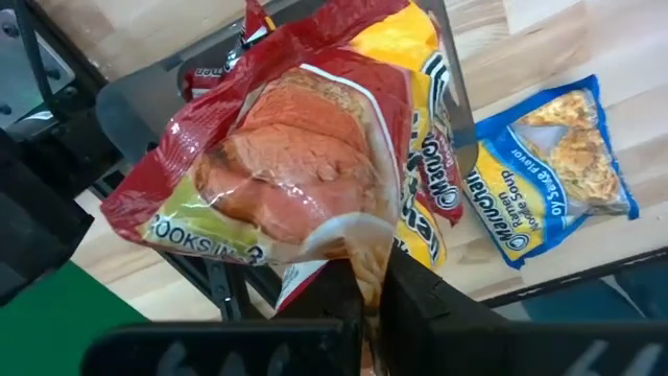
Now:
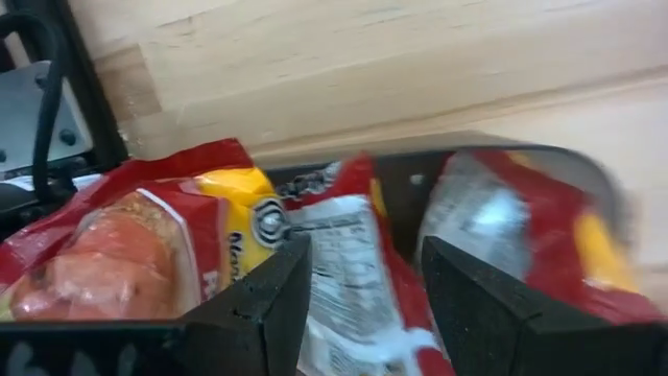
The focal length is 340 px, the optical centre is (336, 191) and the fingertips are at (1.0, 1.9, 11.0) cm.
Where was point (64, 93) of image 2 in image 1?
[36, 34]
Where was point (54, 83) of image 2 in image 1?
[27, 24]
